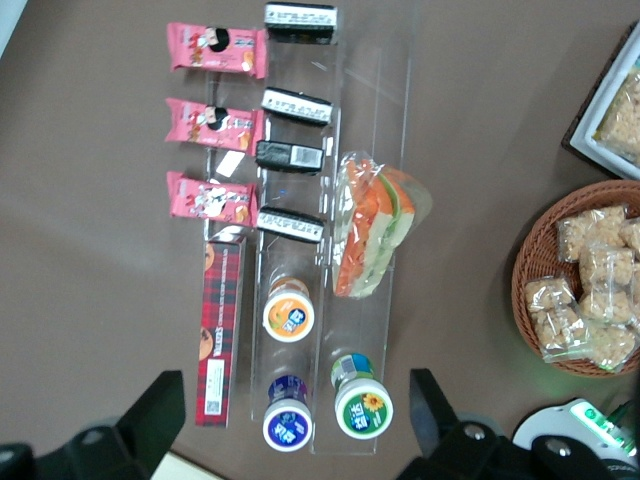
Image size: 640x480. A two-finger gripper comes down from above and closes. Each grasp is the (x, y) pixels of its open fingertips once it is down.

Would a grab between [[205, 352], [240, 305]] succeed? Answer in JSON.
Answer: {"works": false, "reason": "too_narrow"}

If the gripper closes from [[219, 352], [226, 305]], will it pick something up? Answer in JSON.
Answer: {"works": false, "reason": "too_narrow"}

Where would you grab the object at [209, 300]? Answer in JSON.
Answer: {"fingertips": [[198, 327], [247, 331]]}

